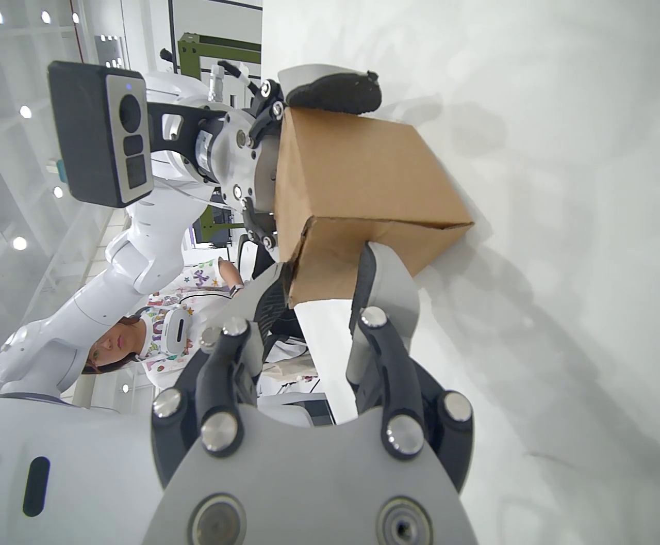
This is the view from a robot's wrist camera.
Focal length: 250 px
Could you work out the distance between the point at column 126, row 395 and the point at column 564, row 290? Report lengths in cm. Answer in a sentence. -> The real-world distance between the point at column 126, row 395 and the point at column 564, row 290 is approximately 550.1 centimeters.
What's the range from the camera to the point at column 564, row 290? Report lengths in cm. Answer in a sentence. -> From where the picture was taken, the point at column 564, row 290 is about 9.3 centimeters away.
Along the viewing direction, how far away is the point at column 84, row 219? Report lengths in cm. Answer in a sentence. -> Seen from the camera, the point at column 84, row 219 lies at a depth of 461.5 centimeters.
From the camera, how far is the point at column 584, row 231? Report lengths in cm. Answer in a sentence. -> The distance from the camera to the point at column 584, row 231 is 8.5 centimeters.
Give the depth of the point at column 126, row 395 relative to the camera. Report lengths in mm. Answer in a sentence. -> The distance between the lens and the point at column 126, row 395 is 3782 millimeters.
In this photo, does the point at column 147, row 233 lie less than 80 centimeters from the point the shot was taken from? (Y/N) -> Y
